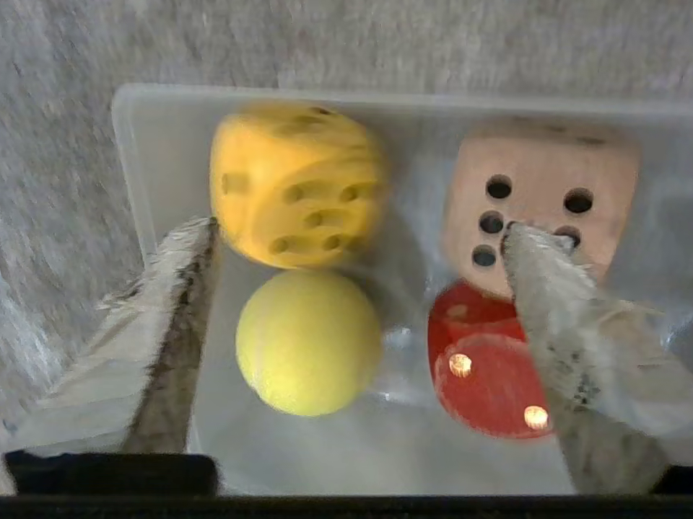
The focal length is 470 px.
From the camera's viewpoint, the farther of the surface at x=170, y=55 and the surface at x=579, y=158 is the surface at x=170, y=55.
From the lens, the surface at x=245, y=459 is about 0.34m away.
The segment joining the surface at x=416, y=67 and the surface at x=579, y=158 has a length of 0.08m.
The surface at x=615, y=40 lies at roughly 0.16m from the camera.
The camera is separated from the surface at x=649, y=288 by 0.18m.
